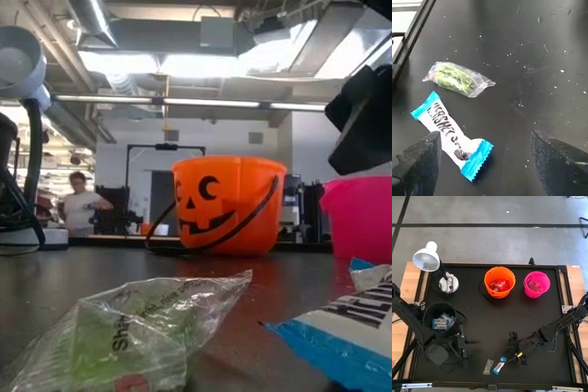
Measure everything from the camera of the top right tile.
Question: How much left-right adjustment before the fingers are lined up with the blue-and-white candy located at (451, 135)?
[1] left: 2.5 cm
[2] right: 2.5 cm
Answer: 1

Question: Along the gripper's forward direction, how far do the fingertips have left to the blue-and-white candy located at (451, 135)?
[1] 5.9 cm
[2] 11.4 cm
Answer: 1

